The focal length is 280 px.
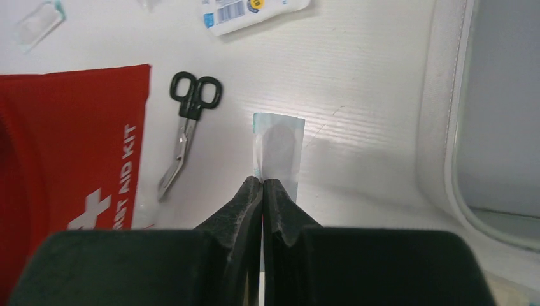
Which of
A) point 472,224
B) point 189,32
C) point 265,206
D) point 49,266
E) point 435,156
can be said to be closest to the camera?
point 49,266

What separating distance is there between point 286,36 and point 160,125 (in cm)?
16.5

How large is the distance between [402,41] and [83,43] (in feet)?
1.207

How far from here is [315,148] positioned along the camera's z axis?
0.827ft

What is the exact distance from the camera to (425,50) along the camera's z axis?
0.224m

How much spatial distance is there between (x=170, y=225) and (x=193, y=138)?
0.100 meters

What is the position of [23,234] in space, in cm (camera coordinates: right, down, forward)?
(-13.0, 4.4, 14.5)

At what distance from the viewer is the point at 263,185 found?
138mm

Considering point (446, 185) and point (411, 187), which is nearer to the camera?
point (446, 185)

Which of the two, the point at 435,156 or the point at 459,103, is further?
the point at 435,156

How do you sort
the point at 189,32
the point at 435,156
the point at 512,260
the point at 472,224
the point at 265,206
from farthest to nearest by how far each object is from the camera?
the point at 189,32 > the point at 512,260 > the point at 435,156 > the point at 472,224 > the point at 265,206

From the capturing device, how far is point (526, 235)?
0.202 meters

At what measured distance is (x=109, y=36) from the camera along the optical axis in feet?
1.085

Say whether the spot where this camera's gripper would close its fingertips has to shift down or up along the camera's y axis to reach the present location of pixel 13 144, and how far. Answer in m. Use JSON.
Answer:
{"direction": "up", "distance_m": 0.022}

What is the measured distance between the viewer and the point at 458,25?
0.152 m

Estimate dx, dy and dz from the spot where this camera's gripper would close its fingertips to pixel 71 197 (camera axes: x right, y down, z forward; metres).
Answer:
(-0.116, 0.009, 0.015)

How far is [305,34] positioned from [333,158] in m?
0.118

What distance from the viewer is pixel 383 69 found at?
23.4 cm

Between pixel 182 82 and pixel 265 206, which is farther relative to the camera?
pixel 182 82

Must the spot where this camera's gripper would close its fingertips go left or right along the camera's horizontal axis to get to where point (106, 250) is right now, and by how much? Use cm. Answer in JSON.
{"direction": "left", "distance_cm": 1.7}

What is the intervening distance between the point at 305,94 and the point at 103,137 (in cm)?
16.8

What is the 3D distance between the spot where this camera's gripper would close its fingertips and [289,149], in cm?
2.5

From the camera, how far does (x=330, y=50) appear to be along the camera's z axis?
248 millimetres

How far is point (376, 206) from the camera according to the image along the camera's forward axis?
0.236 m

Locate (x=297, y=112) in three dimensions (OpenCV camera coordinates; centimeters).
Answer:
(2.7, -3.7, 25.8)

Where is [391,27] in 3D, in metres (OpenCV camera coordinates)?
(0.105, -0.106, 0.233)

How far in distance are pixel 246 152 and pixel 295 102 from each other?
0.068 metres
